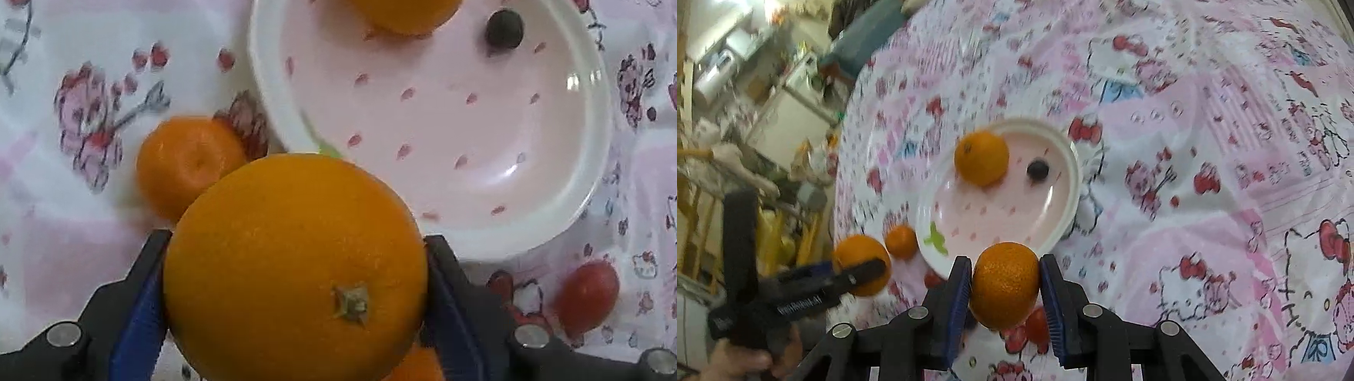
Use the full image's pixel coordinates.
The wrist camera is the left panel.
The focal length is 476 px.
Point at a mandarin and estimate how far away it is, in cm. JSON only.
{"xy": [191, 167], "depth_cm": 17.3}
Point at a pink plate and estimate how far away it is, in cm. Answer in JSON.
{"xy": [556, 214], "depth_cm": 20.0}
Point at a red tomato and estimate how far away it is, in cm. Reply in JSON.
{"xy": [587, 296], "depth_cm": 19.3}
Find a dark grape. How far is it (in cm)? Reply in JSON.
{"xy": [504, 30], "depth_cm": 25.0}
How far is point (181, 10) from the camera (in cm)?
21.5
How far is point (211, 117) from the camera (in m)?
0.21
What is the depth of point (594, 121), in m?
0.23
